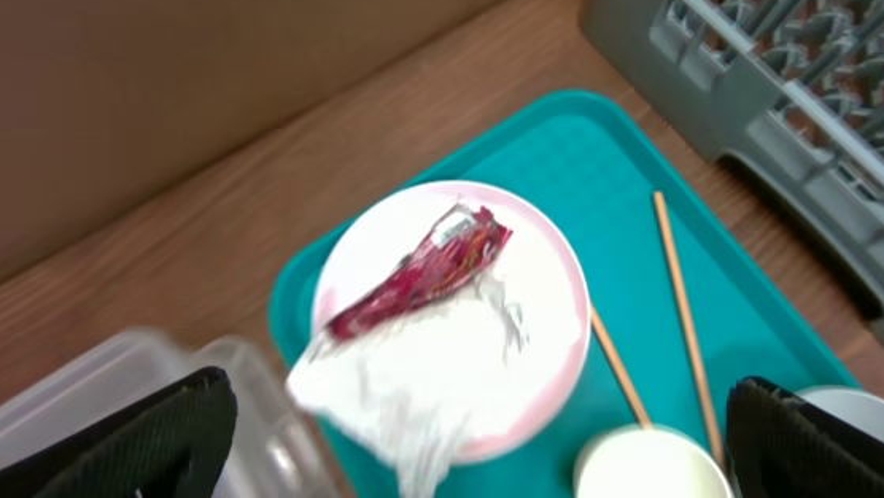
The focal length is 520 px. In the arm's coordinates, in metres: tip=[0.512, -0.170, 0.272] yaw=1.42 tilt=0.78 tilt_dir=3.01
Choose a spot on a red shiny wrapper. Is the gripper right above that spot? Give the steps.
Red shiny wrapper: at (458, 250)
Spot straight below the gripper: (488, 390)
Offset right in the image ≈ -0.020 m
Offset up in the image ≈ 0.089 m
Image right, in the arm's axes = (cos(yaw), sin(yaw)) = (cos(1.42), sin(1.42)) = (0.150, 0.989)
Image up, in the arm's axes = (-sin(yaw), cos(yaw)) = (-0.989, 0.150)
Move = offset right * image right + offset up * image up = -0.020 * (0.150, 0.989) + 0.089 * (-0.989, 0.150) = (-0.091, -0.006) m
New position = tip + move = (0.512, -0.170) + (-0.091, -0.006) = (0.421, -0.176) m
Length of the move = sqrt((-0.091)^2 + (-0.006)^2) = 0.091 m
Lined up (within 0.02 m)? 0.091 >= 0.02, so no
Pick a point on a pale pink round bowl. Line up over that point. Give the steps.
Pale pink round bowl: at (348, 284)
Spot straight below the gripper: (488, 390)
Offset right in the image ≈ -0.097 m
Offset up in the image ≈ 0.069 m
Image right, in the arm's axes = (cos(yaw), sin(yaw)) = (cos(1.42), sin(1.42)) = (0.150, 0.989)
Image up, in the arm's axes = (-sin(yaw), cos(yaw)) = (-0.989, 0.150)
Move = offset right * image right + offset up * image up = -0.097 * (0.150, 0.989) + 0.069 * (-0.989, 0.150) = (-0.083, -0.086) m
New position = tip + move = (0.512, -0.170) + (-0.083, -0.086) = (0.429, -0.256) m
Length of the move = sqrt((-0.083)^2 + (-0.086)^2) = 0.120 m
Lined up before moving (within 0.02 m)? 0.120 >= 0.02, so no
